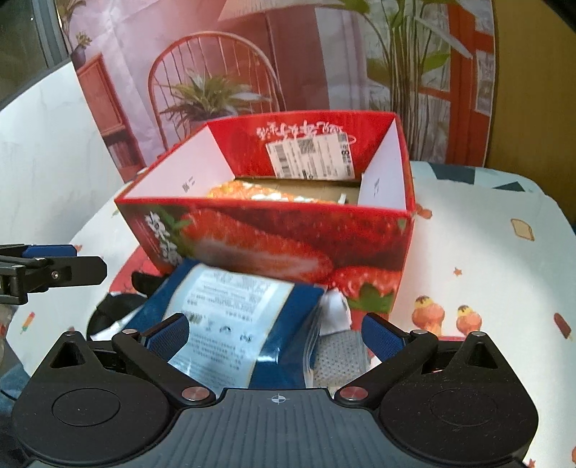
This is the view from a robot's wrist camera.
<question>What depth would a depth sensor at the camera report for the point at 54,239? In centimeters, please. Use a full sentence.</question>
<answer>From where the picture was taken, the point at 54,239 is about 102.5 centimetres away.</answer>
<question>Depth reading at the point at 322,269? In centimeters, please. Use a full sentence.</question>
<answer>In this image, the depth of the point at 322,269 is roughly 23.8 centimetres.</answer>
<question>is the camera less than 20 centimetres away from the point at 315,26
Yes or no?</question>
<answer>No.</answer>
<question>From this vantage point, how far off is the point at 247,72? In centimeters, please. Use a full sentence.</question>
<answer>The distance between the lens and the point at 247,72 is 56.4 centimetres.</answer>
